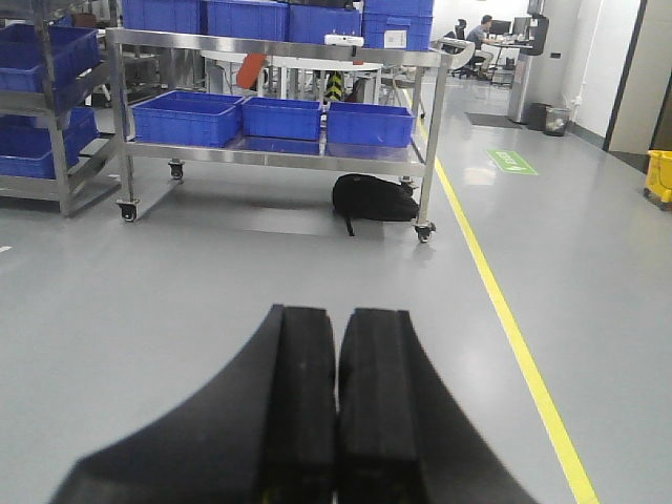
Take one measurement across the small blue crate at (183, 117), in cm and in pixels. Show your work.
True size ≈ 50.4 cm
Endpoints: (134, 114), (241, 122)
Size in pixels = sqrt((241 - 134)^2 + (122 - 114)^2) = 107 px
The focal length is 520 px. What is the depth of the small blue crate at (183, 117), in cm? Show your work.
Depth = focal length * true size / size in pixels = 520 * 50.4 / 107 = 244.9 cm
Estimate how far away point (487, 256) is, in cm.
237.0
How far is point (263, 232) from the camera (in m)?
2.44
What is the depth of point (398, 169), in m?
2.35
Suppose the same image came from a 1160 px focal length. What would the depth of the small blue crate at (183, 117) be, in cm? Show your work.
Depth = focal length * true size / size in pixels = 1160 * 50.4 / 107 = 546.4 cm
